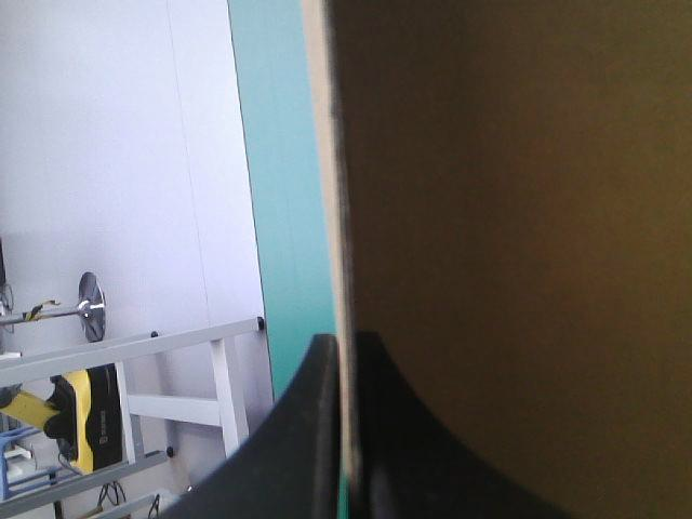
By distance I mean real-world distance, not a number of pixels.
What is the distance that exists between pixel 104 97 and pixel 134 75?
35.5 centimetres

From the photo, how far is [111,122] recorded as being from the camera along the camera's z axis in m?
2.438

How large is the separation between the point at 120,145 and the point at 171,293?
2.463 feet

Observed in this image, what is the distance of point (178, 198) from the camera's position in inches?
79.29

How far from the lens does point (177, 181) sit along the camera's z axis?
2.013 metres

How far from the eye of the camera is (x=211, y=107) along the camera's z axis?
1803 millimetres

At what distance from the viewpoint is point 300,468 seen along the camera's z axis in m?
0.069

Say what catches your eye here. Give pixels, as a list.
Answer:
- brown board [518, 217]

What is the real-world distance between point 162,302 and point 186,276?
0.836ft

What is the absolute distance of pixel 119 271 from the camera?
250.5 centimetres

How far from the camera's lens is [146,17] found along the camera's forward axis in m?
2.104

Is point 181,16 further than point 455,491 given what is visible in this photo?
Yes

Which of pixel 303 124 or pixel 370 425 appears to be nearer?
pixel 370 425

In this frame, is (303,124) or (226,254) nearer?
(303,124)

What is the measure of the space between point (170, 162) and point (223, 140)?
0.397m

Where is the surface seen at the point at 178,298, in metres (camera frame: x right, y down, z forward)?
(-0.628, 0.253, 2.068)

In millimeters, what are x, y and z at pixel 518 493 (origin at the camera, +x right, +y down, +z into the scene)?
(20, 30, 62)

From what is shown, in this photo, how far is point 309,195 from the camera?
1.460 feet
